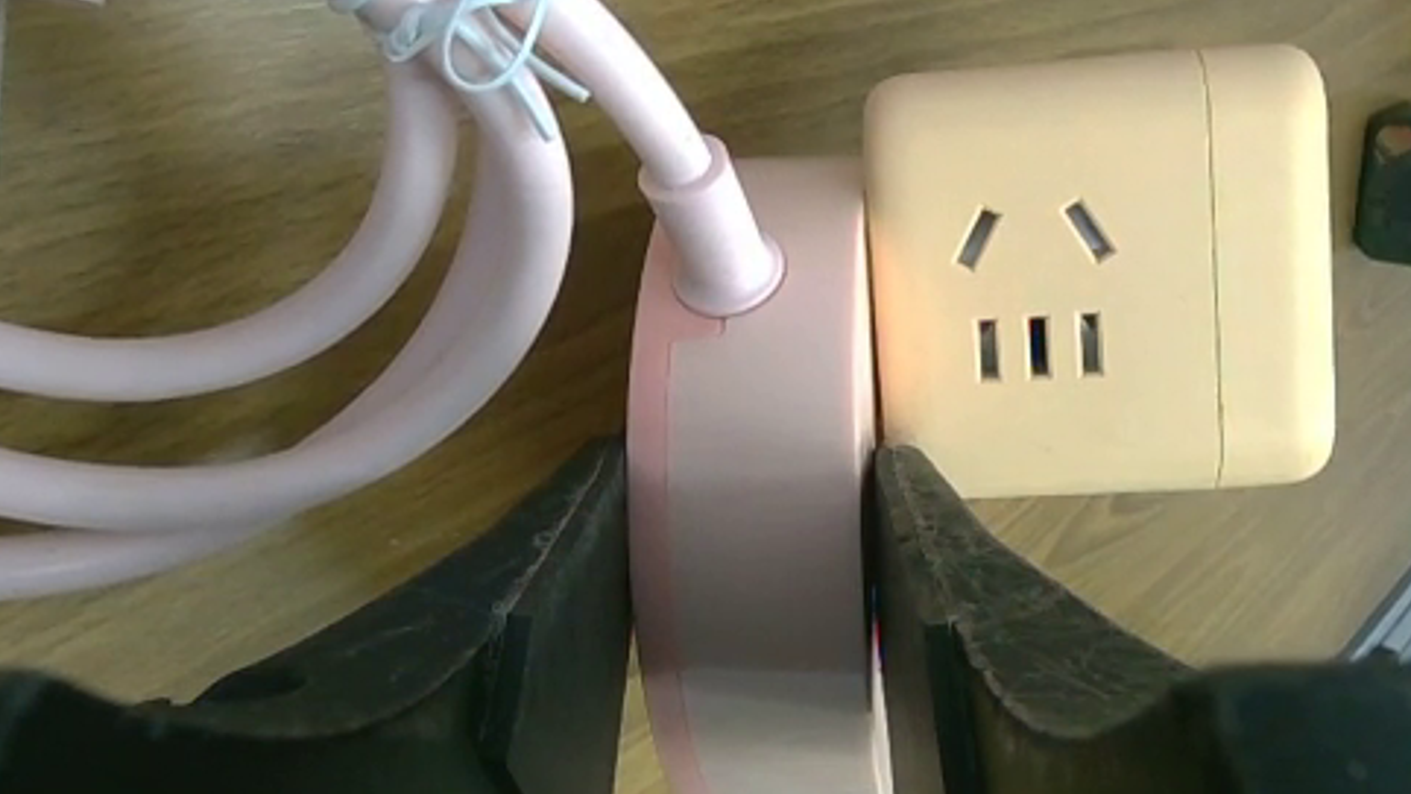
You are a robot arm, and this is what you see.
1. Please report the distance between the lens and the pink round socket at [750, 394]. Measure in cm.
13.6 centimeters
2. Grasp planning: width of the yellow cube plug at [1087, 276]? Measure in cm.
5.7 centimeters
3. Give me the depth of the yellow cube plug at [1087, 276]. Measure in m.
0.143 meters
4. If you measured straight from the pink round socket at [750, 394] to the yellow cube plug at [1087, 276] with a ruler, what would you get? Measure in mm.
45 millimeters
